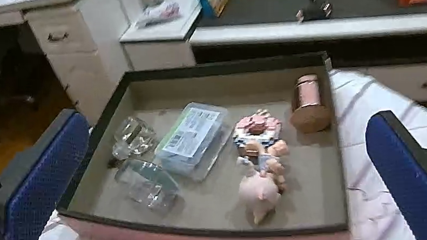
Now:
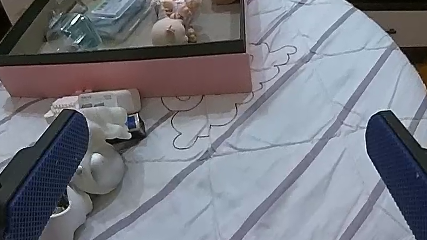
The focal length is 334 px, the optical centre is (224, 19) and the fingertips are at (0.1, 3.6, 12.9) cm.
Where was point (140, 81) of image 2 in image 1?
out of view
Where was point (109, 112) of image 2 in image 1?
out of view
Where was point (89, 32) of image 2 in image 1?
[165, 184]
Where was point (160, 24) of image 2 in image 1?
[249, 185]
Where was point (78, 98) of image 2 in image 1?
out of view
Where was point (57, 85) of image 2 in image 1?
out of view
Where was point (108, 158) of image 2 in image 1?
out of view
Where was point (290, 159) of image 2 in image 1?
out of view
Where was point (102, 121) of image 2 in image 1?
out of view
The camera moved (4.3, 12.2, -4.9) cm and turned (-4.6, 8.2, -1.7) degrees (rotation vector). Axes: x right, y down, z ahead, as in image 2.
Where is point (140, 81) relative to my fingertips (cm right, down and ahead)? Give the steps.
Match in image 1: out of view, so can't triangulate
Estimated depth ≈ 30.1 cm
Right of the camera ≈ -7.9 cm
Down from the camera ≈ 5.8 cm
From the fingertips = (right, down, depth) − fingertips = (-7.9, 5.8, 30.1) − (0.1, 3.6, 12.9) = (-8.0, 2.2, 17.2) cm
Between the fingers? no
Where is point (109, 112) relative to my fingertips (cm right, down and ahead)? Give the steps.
Match in image 1: out of view, so can't triangulate
Estimated depth ≈ 23.2 cm
Right of the camera ≈ -8.6 cm
Down from the camera ≈ 7.0 cm
From the fingertips = (right, down, depth) − fingertips = (-8.6, 7.0, 23.2) − (0.1, 3.6, 12.9) = (-8.7, 3.4, 10.3) cm
Between the fingers? no
